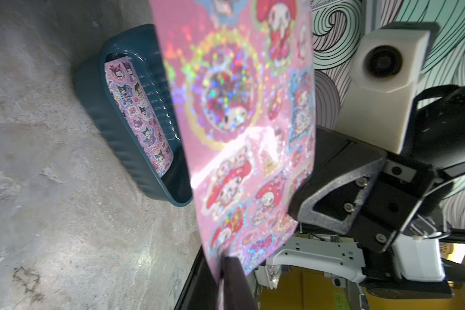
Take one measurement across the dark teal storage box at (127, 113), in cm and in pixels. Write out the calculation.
Real size ~ 20.7 cm
Endpoints: (109, 39), (149, 197)
Apparent size = sqrt((149 - 109)**2 + (197 - 39)**2) = 163 px
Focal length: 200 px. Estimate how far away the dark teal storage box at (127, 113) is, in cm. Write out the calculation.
Distance = focal length * real size / apparent size = 200 * 20.7 / 163 = 25.4 cm
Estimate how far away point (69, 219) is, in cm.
23.1
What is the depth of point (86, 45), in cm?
26.1
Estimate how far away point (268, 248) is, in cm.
12.0
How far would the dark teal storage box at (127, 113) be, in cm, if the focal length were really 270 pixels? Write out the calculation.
Distance = focal length * real size / apparent size = 270 * 20.7 / 163 = 34.3 cm
